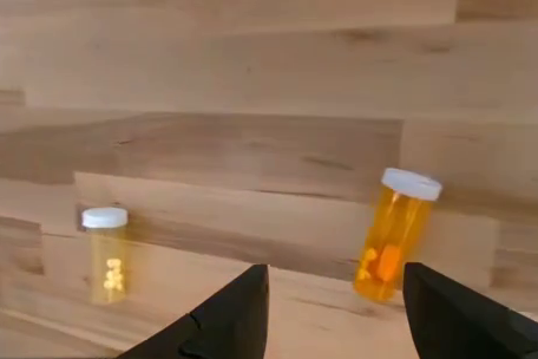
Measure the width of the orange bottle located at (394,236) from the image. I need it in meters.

0.023 m

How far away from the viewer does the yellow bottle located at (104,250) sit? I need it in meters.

0.263 m

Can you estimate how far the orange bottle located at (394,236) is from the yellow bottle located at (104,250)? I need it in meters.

0.199 m

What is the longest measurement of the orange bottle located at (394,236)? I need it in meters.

0.068 m

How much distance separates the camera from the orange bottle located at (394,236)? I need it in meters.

0.185 m

